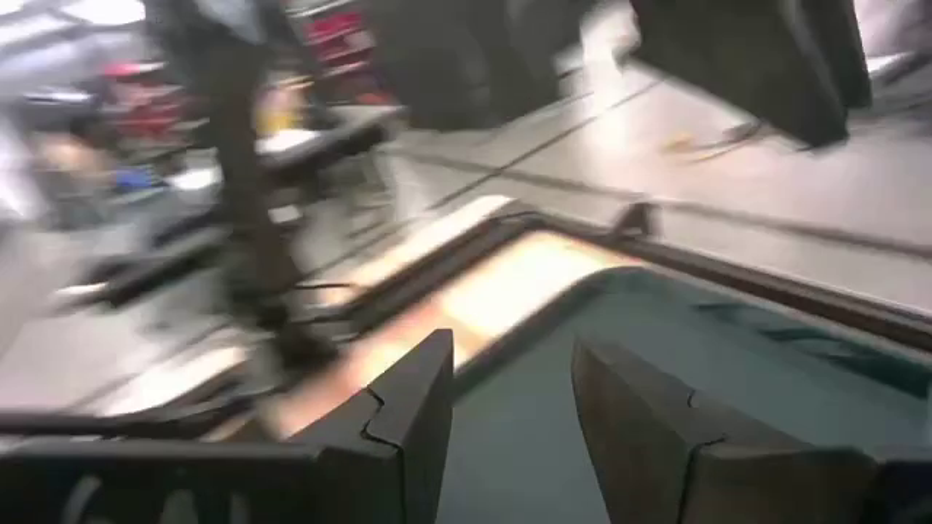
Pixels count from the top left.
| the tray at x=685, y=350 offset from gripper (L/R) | 18.1 cm to the right |
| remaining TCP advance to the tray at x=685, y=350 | 26.7 cm |
